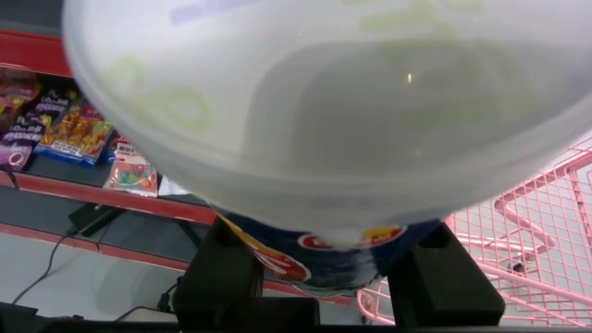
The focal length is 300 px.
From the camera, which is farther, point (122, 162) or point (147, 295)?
point (147, 295)

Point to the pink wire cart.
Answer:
(547, 250)

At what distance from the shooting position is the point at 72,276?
1.063 m

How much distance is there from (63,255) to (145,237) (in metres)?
0.343

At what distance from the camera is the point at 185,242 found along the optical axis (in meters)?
1.024

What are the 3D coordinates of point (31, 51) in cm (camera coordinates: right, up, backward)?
(-27.7, 12.3, -31.8)

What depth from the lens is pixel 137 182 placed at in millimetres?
680

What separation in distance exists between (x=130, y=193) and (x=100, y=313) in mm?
619

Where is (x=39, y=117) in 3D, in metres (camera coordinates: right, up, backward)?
(-0.652, 0.127, -0.770)

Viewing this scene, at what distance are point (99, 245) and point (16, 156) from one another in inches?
17.40

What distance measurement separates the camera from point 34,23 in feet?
1.043

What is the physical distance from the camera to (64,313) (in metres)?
1.037

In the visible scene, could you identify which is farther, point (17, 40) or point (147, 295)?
point (147, 295)

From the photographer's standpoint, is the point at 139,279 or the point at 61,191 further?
the point at 139,279

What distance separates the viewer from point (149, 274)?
106.0 cm

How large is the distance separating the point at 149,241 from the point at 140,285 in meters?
0.162

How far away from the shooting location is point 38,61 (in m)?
0.323

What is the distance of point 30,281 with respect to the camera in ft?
3.481
